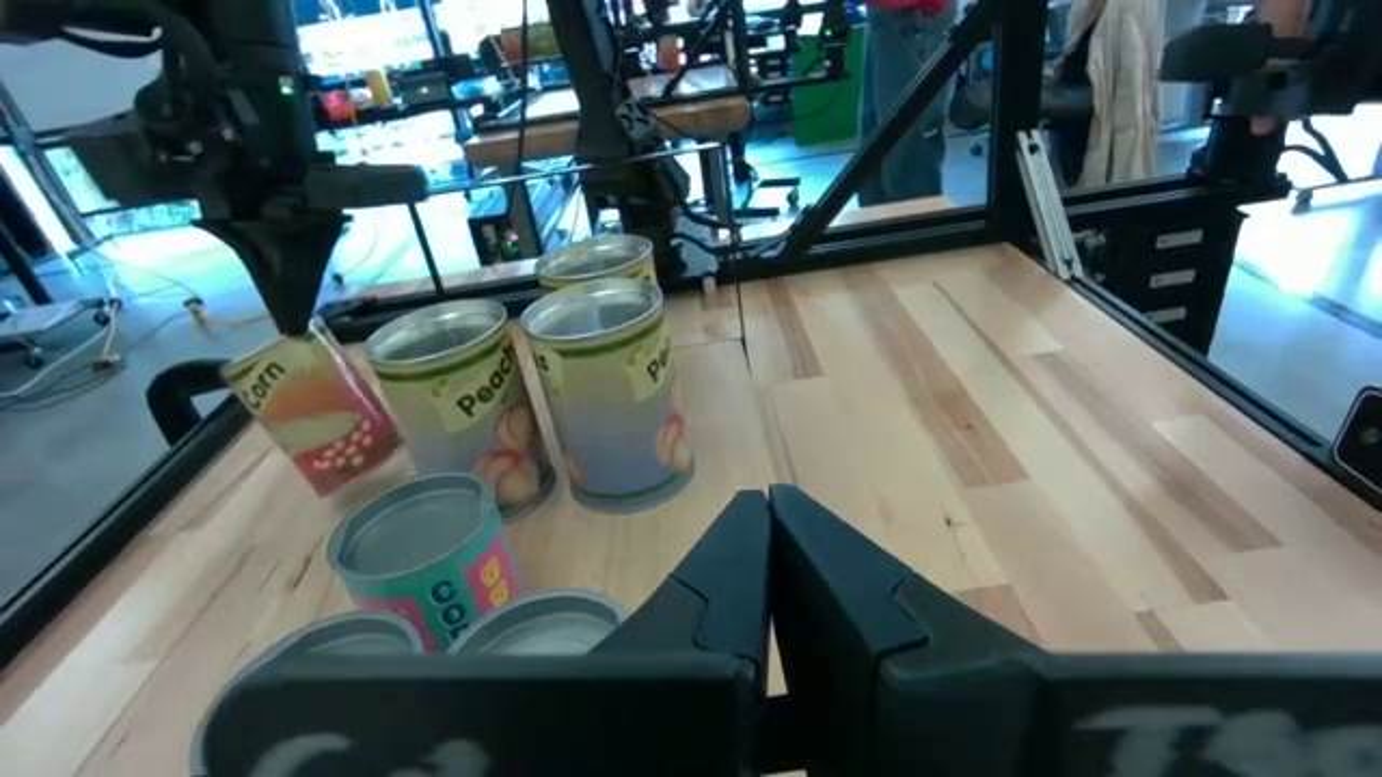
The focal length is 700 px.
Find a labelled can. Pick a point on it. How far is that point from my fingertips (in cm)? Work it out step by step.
Where the fingertips would meet: pixel (762, 518), depth ≈ 11.0 cm
Labelled can: pixel (592, 324), depth ≈ 32.4 cm
Forward = object depth - fingertip depth = 32.4 - 11.0 = 21.4 cm
Right of the fingertips ≈ -5.9 cm
Down from the fingertips ≈ -5.2 cm
Distance = √(forward² + right² + down²) = √(21.4² + (-5.9)² + (-5.2)²) = 22.8 cm
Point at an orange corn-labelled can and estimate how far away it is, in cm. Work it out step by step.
Location: (314, 402)
Edges: (268, 344), (366, 473)
Apparent span = √((366 - 268)² + (473 - 344)²) = 162 px
Real span ≈ 10.3 cm
Distance = focal length · real span / apparent span = 700 · 10.3 / 162 = 44.5 cm
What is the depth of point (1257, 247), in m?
2.63
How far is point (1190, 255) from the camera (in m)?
0.72
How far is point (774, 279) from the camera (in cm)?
71.6
